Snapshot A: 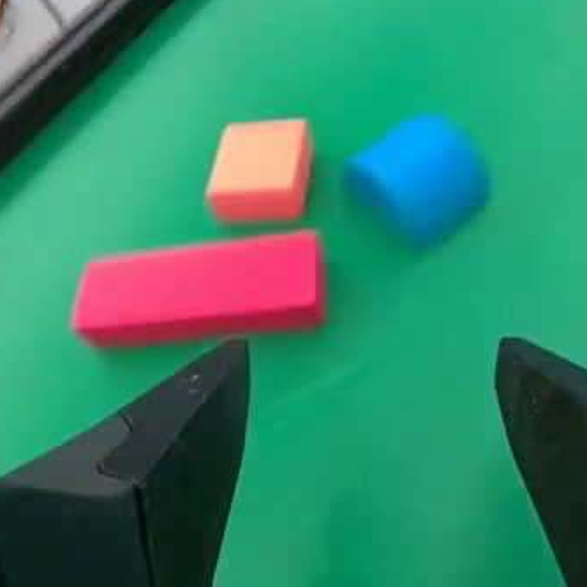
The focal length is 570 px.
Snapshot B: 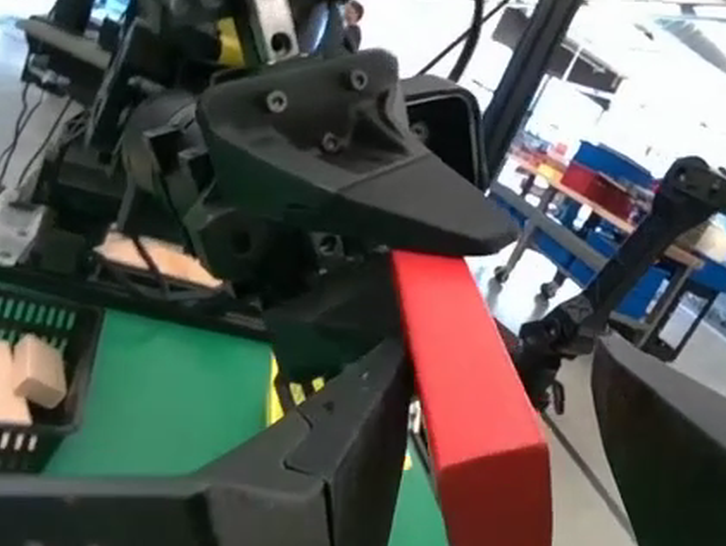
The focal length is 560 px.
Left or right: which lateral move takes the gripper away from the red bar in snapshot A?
right

